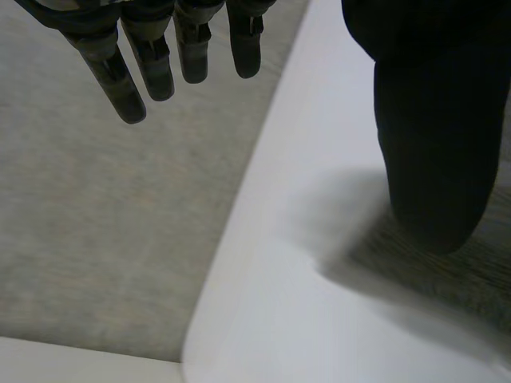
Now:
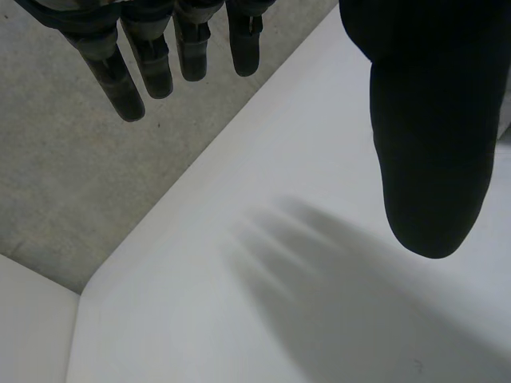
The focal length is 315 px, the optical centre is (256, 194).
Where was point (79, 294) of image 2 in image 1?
[179, 361]
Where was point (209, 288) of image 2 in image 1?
[345, 330]
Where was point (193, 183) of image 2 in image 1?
[255, 203]
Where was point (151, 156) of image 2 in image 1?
[198, 191]
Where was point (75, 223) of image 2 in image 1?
[149, 291]
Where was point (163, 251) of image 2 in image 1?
[256, 294]
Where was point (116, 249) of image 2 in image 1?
[199, 302]
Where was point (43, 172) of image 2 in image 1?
[98, 250]
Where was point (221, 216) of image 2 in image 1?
[313, 232]
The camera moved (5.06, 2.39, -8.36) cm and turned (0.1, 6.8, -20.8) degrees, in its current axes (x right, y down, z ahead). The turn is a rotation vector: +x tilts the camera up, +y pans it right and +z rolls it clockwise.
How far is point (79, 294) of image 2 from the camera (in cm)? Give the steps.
In image 1: (179, 361)
Lens distortion: small
Corrected for the turn = (179, 361) rotated by (-0.1, -6.8, 20.8) degrees = (81, 323)
Shift in y = 323 − 294 = 29 px
Pixels from centre = 323 − 194 = 129 px
Depth = (focal length × move down − pixels from centre × move ahead) / shift = (315 × 2.39 − 129 × (-8.36)) / 29 = (752.85 − (-1078.44)) / 29 = 1831.29 / 29 = 63.1 cm
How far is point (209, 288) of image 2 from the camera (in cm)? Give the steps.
In image 1: (345, 330)
Lens distortion: small
Corrected for the turn = (345, 330) rotated by (-0.1, -6.8, 20.8) degrees = (254, 344)
Shift in y = 344 − 288 = 56 px
Pixels from centre = 344 − 194 = 150 px
Depth = (focal length × move down − pixels from centre × move ahead) / shift = (315 × 2.39 − 150 × (-8.36)) / 56 = (752.85 − (-1254)) / 56 = 2006.85 / 56 = 35.8 cm
